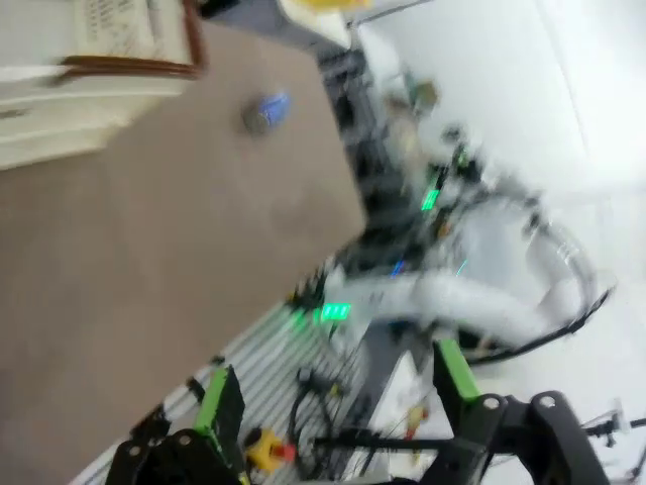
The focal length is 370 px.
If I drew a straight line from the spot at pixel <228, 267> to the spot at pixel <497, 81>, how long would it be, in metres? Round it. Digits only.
2.88
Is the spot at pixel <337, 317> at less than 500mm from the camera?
No
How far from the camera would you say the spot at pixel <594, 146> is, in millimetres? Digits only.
2459
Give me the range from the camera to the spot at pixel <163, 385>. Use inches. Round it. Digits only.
18
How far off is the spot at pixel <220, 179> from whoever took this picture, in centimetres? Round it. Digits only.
66
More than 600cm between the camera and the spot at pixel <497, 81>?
No
